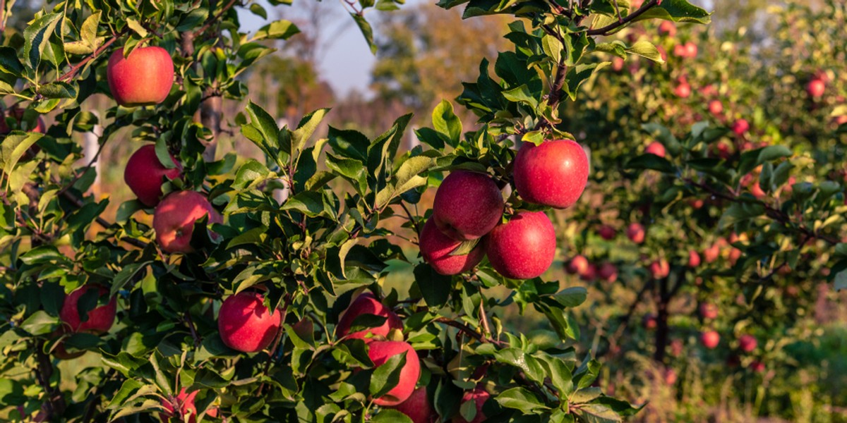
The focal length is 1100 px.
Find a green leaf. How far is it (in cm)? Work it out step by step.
Position in the image: (521, 400)
Edge pixels: (497, 395), (549, 407)
Apparent size = sqrt((549 - 497)^2 + (407 - 395)^2) = 53 px
True size ≈ 5.6 cm
Distance from the camera = focal length * true size / apparent size = 1100 * 5.6 / 53 = 116.2 cm
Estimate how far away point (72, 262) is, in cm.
134.8
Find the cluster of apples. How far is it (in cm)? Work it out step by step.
Position in the image: (485, 209)
Edge pixels: (426, 261), (587, 161)
Apparent size = sqrt((587 - 426)^2 + (261 - 161)^2) = 190 px
True size ≈ 19.6 cm
Distance from the camera = focal length * true size / apparent size = 1100 * 19.6 / 190 = 113.5 cm
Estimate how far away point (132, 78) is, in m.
1.277
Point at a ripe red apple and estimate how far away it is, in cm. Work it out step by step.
Position in the image: (551, 173)
Edge pixels: (513, 174), (587, 172)
Apparent size = sqrt((587 - 513)^2 + (174 - 172)^2) = 74 px
True size ≈ 7.4 cm
Distance from the camera = focal length * true size / apparent size = 1100 * 7.4 / 74 = 110.0 cm
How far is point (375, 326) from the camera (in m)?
1.256
